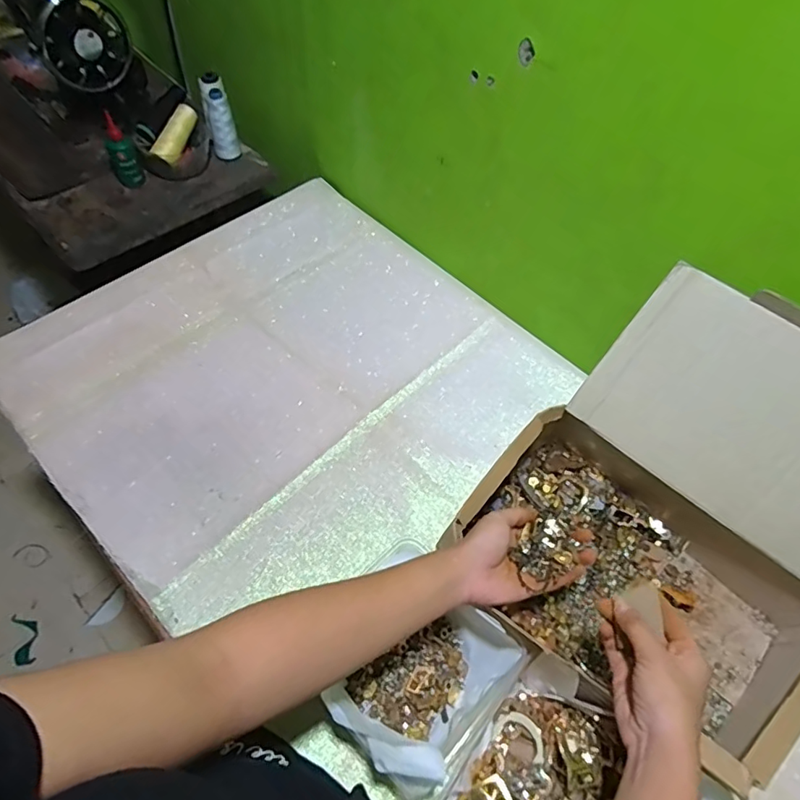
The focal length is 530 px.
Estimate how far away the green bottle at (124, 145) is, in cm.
86.5
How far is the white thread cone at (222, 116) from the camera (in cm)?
92.5
